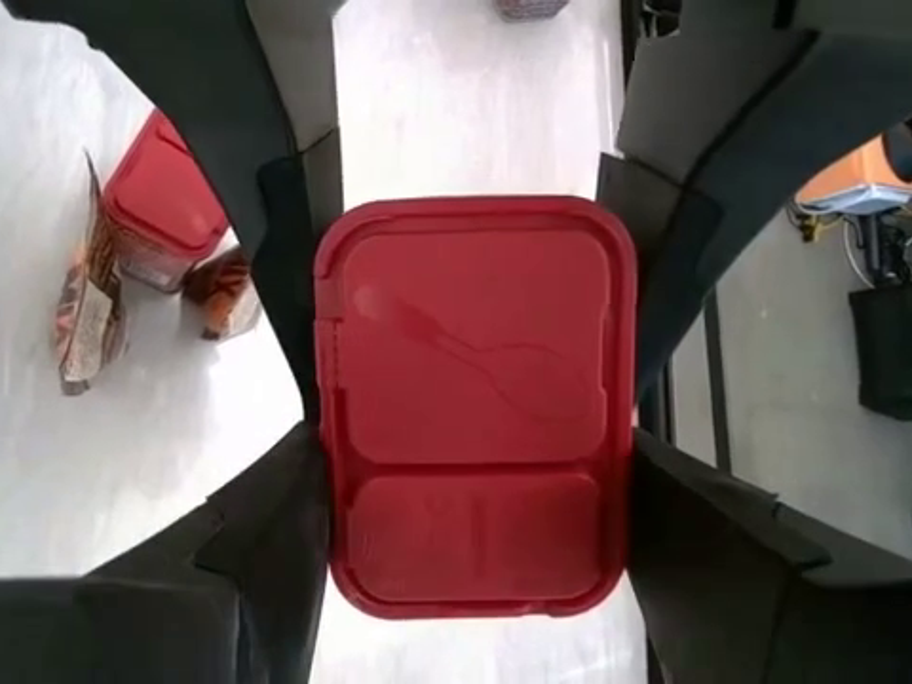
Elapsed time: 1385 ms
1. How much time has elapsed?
1385 ms
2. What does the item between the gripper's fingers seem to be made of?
It seems to be made of smooth, hard plastic.
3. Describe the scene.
A dark gripper holds a red plastic lid or lidded box over a whitish surface. To the left are a red-lidded container and some brownish printed packets. On the right, beyond the surface, there is a grey floor with an orange object and some cables.
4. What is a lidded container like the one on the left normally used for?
It is normally used for storing or carrying things such as food.
5. Tell me if the hinged red lid @ <477, 380> would slide into a 1.1 in opening without touching the sides.
no
